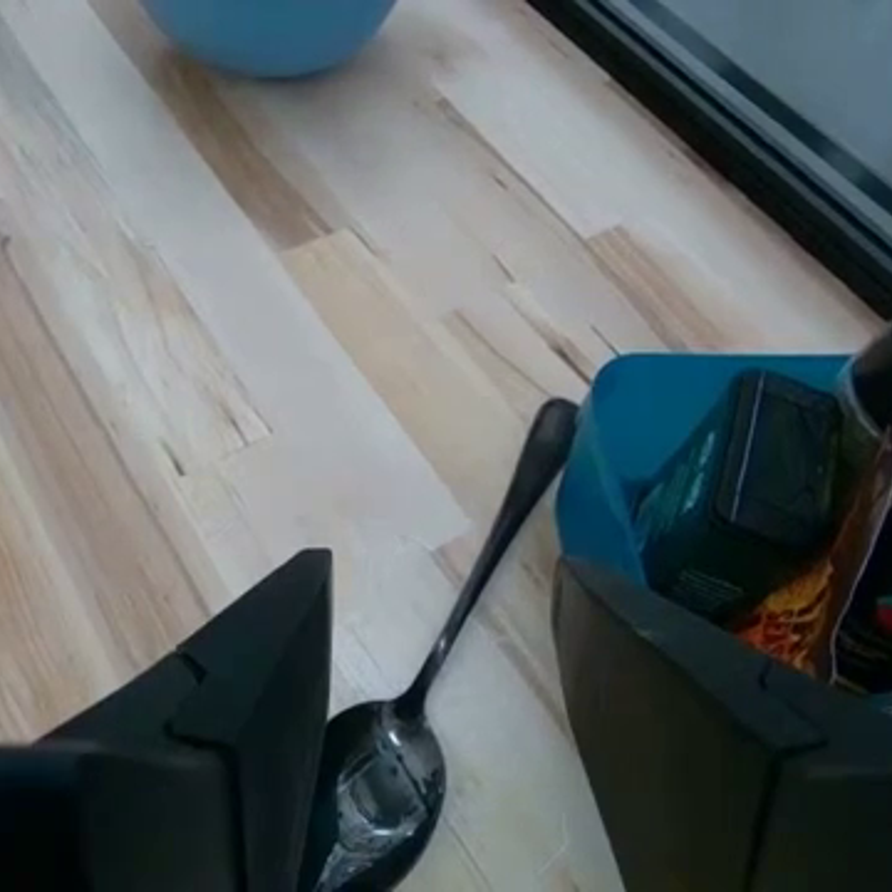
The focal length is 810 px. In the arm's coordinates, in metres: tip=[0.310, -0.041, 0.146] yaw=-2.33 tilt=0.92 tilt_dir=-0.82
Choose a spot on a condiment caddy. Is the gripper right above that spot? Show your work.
Condiment caddy: at (818, 533)
Spot straight below the gripper: (368, 778)
Error right in the picture: about 0.115 m
Error up in the picture: about 0.052 m
Picture right, in the arm's axes = (cos(yaw), sin(yaw)) = (cos(-2.33), sin(-2.33)) = (-0.688, -0.725)
Picture up, in the arm's axes = (-sin(yaw), cos(yaw)) = (0.725, -0.688)
Move = error right * picture right + error up * picture up = 0.115 * (-0.688, -0.725) + 0.052 * (0.725, -0.688) = (-0.041, -0.119) m
New position = tip + move = (0.310, -0.041) + (-0.041, -0.119) = (0.269, -0.160) m
Distance to move = sqrt((-0.041)^2 + (-0.119)^2) = 0.126 m
Lined up (within 0.02 m)? 0.126 >= 0.02, so no
